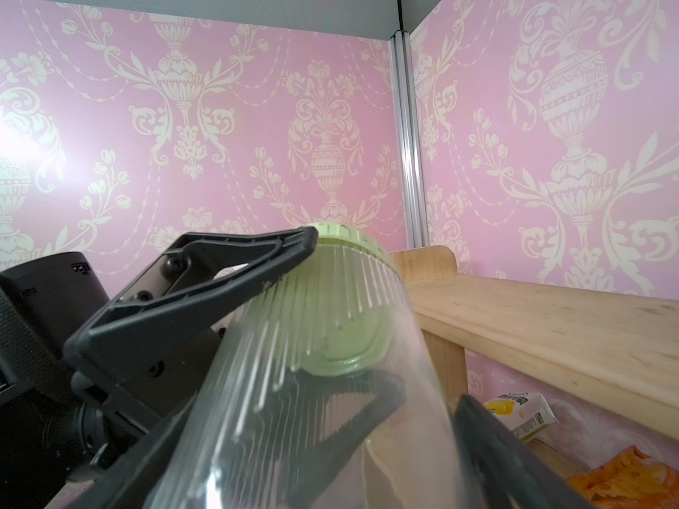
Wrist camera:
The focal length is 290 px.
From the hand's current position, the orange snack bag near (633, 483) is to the right.
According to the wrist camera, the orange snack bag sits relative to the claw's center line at 22.8 cm down.
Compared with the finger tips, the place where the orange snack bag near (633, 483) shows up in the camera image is lower.
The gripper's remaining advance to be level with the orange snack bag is 9.4 cm.
